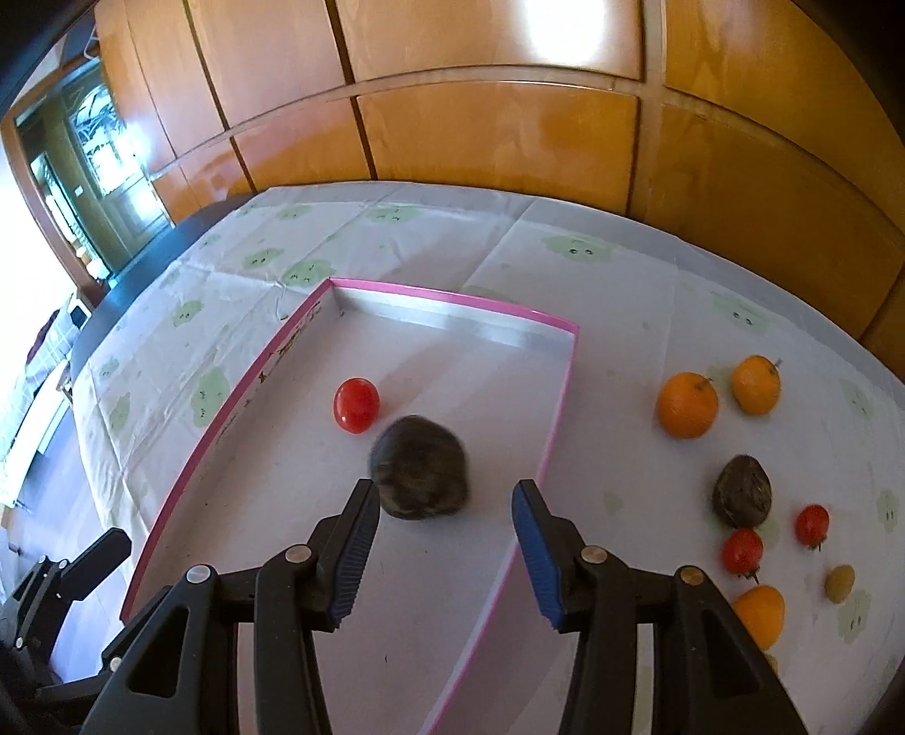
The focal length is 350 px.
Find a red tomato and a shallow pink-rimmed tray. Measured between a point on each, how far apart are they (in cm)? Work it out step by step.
Red tomato: pixel (356, 401), depth ≈ 18.7 cm
Shallow pink-rimmed tray: pixel (485, 368), depth ≈ 21.4 cm
Offset in the image plane ≈ 7.6 cm
Depth offset = 21.4 - 18.7 = 2.7 cm
Total distance = √(offset in the image plane² + depth offset²) = √(7.6² + 2.7²) = 8.1 cm
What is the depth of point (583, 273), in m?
0.262
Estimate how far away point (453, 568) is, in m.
0.152
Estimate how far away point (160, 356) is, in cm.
29.7
